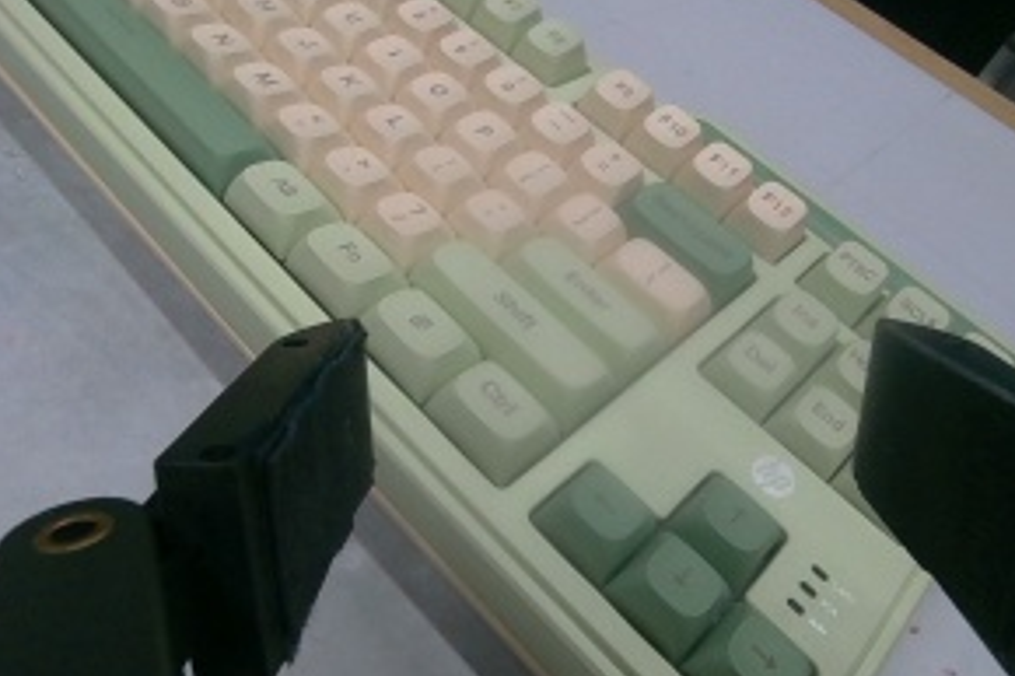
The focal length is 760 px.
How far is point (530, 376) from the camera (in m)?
0.159
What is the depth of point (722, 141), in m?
0.237
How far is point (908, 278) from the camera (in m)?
0.213
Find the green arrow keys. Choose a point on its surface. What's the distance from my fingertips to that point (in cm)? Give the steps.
Where the fingertips would meet: at (615, 391), depth: about 11.2 cm
Green arrow keys: at (680, 576), depth: about 13.7 cm
Ahead = object depth - fingertip depth = 13.7 - 11.2 = 2.5 cm
Right of the fingertips: about 1.4 cm
Down from the fingertips: about 3.5 cm
Total distance = sqrt(ahead^2 + right^2 + down^2) = sqrt(2.5^2 + 1.4^2 + 3.5^2) = 4.5 cm
